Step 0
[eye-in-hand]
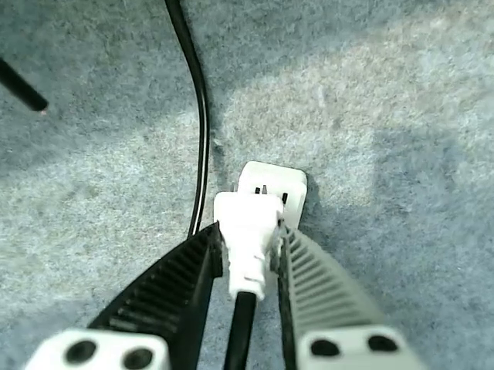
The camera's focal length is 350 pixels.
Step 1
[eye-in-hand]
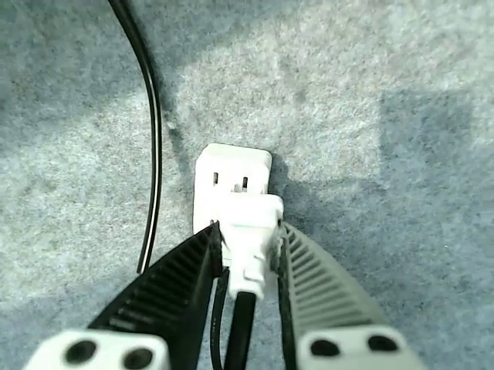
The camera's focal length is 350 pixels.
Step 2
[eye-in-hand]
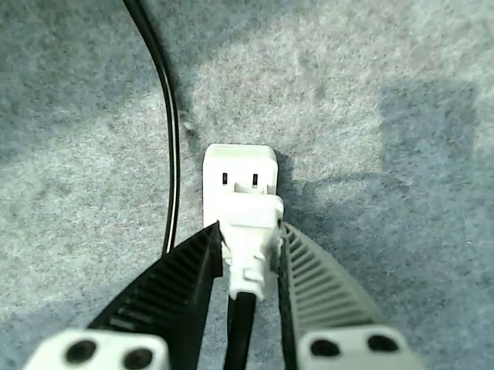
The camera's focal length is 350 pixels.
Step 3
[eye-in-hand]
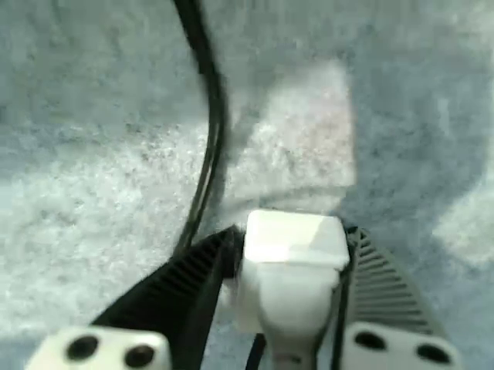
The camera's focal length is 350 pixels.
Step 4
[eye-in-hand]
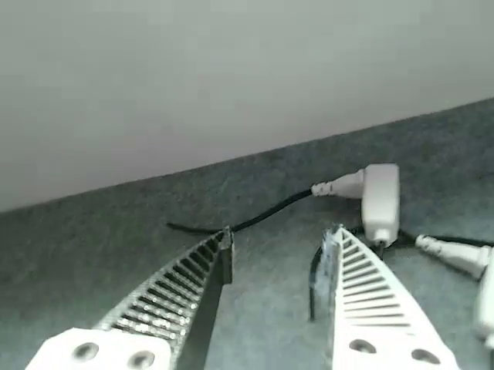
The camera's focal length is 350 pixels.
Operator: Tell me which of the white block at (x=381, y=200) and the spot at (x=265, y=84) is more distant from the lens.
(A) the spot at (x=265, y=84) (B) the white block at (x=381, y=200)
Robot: A
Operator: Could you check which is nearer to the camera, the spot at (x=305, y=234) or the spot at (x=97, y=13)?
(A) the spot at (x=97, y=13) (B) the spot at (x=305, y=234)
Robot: A
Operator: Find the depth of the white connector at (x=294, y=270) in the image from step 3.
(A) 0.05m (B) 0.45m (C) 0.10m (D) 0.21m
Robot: C
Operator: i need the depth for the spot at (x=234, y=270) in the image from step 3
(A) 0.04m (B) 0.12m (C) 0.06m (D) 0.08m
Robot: B
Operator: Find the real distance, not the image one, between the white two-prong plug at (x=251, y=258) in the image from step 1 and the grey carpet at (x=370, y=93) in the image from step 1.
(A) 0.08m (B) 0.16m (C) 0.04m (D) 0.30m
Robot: A
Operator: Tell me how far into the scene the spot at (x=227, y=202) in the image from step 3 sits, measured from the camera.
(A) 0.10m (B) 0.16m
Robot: A
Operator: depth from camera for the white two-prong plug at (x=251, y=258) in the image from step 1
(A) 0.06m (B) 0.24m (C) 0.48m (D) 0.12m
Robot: D
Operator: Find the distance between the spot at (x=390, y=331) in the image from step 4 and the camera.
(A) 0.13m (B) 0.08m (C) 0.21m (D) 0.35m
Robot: B
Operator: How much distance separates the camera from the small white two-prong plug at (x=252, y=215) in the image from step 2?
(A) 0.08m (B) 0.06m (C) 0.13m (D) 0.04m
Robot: C
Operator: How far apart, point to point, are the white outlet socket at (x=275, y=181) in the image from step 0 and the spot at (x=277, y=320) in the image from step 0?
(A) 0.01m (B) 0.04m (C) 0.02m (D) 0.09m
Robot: D
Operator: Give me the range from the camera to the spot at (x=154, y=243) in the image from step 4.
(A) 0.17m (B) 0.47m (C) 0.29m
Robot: C
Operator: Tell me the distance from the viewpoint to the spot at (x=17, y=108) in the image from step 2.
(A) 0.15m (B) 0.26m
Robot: A
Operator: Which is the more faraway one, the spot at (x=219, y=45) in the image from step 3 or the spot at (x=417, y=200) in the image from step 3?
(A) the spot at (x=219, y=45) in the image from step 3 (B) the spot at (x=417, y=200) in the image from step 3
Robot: B
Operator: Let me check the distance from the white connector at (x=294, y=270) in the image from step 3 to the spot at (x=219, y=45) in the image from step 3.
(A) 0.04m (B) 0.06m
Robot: B
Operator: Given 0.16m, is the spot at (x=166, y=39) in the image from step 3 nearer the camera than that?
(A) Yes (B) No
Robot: A
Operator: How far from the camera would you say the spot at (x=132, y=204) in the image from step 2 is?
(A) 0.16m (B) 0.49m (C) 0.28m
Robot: A
